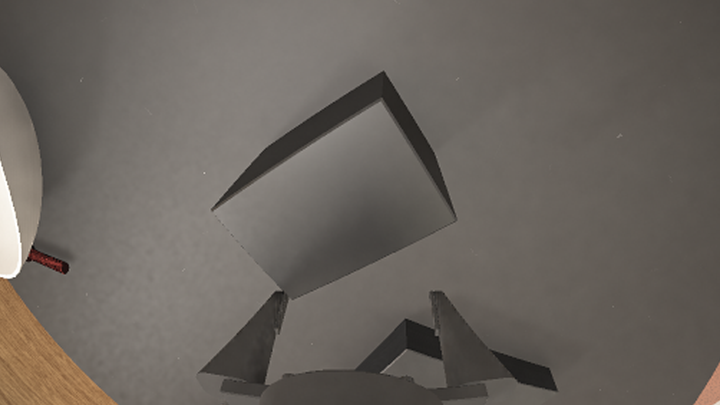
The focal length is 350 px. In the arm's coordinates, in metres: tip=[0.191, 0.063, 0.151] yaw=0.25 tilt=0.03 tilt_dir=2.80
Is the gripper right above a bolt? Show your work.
Bolt: pixel (48, 260)
Where the gripper would land: (365, 228)
Gap right in the image ≈ -0.303 m
Gap up in the image ≈ -0.047 m
Image right, in the arm's axes = (cos(yaw), sin(yaw)) = (cos(0.25), sin(0.25)) = (0.969, 0.247)
Image up, in the arm's axes = (-sin(yaw), cos(yaw)) = (-0.247, 0.969)
Move = gap right × image right + gap up × image up = -0.303 × (0.969, 0.247) + (-0.047) × (-0.247, 0.969) = (-0.282, -0.120) m
Target = tip + move = (0.191, 0.063) + (-0.282, -0.120) = (-0.091, -0.057) m
Length of the move = √((-0.282)² + (-0.120)²) = 0.306 m
Lined up (within 0.02 m)? 0.306 ≥ 0.02, so no
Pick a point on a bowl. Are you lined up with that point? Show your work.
Bowl: pixel (7, 145)
Where the gripper would land: (365, 228)
Gap right in the image ≈ -0.213 m
Gap up in the image ≈ 0.079 m
Image right, in the arm's axes = (cos(yaw), sin(yaw)) = (cos(0.25), sin(0.25)) = (0.969, 0.247)
Image up, in the arm's axes = (-sin(yaw), cos(yaw)) = (-0.247, 0.969)
Move = gap right × image right + gap up × image up = -0.213 × (0.969, 0.247) + 0.079 × (-0.247, 0.969) = (-0.226, 0.024) m
Target = tip + move = (0.191, 0.063) + (-0.226, 0.024) = (-0.035, 0.087) m
Length of the move = √((-0.226)² + 0.024²) = 0.227 m
Lined up (within 0.02 m)? 0.227 ≥ 0.02, so no
